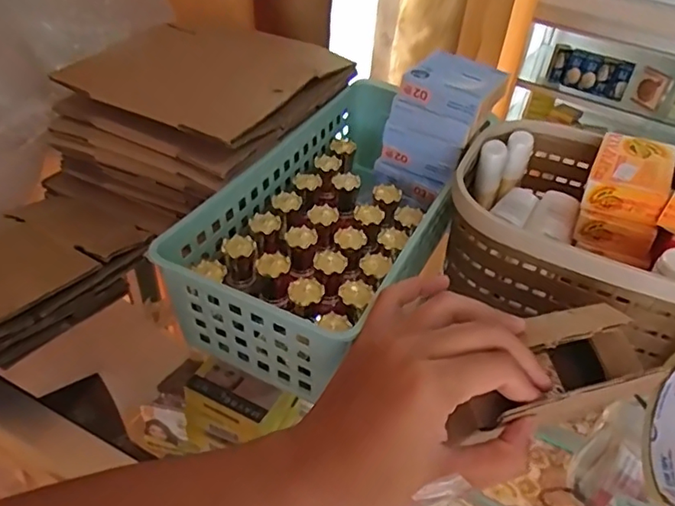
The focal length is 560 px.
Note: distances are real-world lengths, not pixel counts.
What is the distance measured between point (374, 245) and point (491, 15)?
0.958 metres

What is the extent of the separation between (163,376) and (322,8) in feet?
1.542

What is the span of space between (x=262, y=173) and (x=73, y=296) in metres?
0.151

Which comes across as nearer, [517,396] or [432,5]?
[517,396]

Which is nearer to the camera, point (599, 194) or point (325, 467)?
point (325, 467)

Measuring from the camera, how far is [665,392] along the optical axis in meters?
0.328

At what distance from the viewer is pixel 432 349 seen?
9.71 inches

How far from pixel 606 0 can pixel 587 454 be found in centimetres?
149.7

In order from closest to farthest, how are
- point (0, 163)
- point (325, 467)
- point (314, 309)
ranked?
1. point (325, 467)
2. point (314, 309)
3. point (0, 163)

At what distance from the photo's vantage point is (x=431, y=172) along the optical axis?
44.1 centimetres

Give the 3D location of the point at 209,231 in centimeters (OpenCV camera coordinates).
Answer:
(-8.4, -1.4, 37.1)

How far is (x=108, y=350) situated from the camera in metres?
0.572

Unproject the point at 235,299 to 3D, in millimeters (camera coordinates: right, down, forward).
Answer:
(-58, 26, 316)

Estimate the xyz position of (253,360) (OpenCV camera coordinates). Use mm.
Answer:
(-53, 68, 352)

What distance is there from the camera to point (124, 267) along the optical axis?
397mm

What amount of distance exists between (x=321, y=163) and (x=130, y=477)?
0.276m

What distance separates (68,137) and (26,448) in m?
0.225

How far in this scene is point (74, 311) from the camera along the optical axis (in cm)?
38.2

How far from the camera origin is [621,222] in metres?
0.383

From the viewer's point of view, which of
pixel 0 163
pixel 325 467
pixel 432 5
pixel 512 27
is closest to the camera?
pixel 325 467

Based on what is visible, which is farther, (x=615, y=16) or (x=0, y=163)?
(x=615, y=16)

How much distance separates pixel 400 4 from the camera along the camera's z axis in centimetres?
97.3

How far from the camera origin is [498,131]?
432mm
